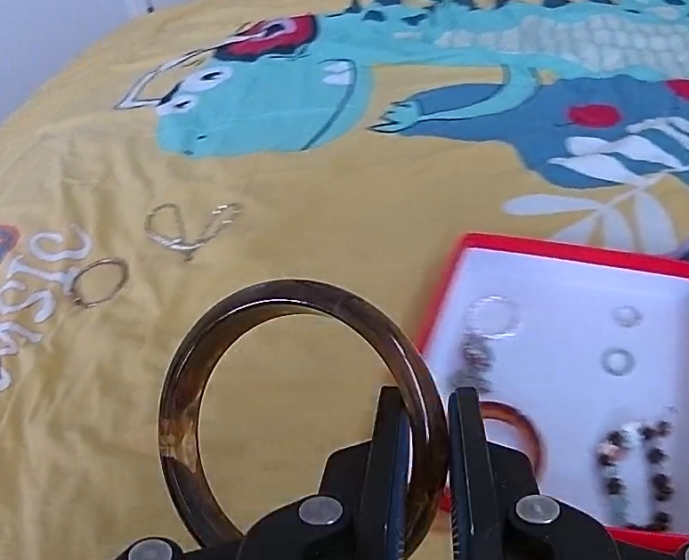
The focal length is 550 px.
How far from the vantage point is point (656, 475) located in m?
0.282

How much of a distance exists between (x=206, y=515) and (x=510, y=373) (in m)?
0.281

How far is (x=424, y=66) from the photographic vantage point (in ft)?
2.303

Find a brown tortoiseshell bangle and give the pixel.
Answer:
(202, 369)

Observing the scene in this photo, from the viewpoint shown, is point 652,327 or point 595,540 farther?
point 652,327

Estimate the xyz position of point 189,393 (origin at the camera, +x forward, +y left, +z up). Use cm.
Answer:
(13.7, 4.1, -2.9)

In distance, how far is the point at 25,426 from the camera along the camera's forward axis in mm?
414

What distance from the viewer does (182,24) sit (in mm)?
1135

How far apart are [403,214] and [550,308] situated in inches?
6.66

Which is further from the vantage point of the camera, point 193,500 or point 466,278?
point 466,278

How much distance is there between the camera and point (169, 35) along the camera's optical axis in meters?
1.096

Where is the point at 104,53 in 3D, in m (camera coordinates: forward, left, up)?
(1.132, 0.583, 0.517)

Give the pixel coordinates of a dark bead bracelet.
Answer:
[638, 466]

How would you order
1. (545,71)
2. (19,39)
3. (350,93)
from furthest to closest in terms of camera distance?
(19,39)
(350,93)
(545,71)

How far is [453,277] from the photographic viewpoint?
16.03 inches

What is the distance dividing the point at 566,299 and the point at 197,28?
1.019m

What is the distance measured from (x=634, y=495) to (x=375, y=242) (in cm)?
29.9

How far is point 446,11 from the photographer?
836 mm

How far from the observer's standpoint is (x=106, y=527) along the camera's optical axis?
339mm
